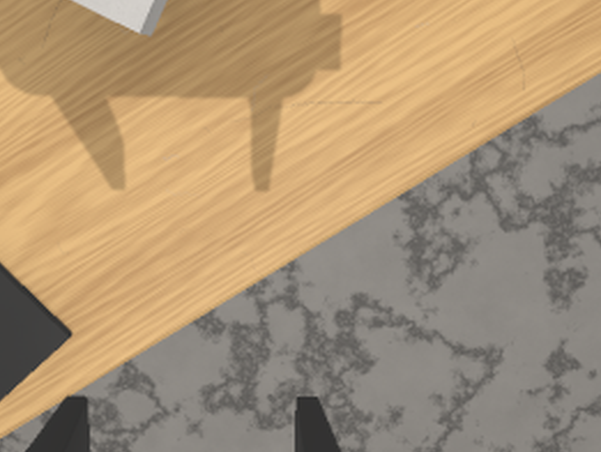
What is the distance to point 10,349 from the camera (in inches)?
10.48

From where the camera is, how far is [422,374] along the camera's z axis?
3.965 ft

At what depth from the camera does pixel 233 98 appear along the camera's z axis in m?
0.255

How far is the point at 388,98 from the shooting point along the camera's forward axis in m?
0.259

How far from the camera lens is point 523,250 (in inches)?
46.03

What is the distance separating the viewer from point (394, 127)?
26.2cm

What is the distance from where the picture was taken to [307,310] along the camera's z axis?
116.8 cm
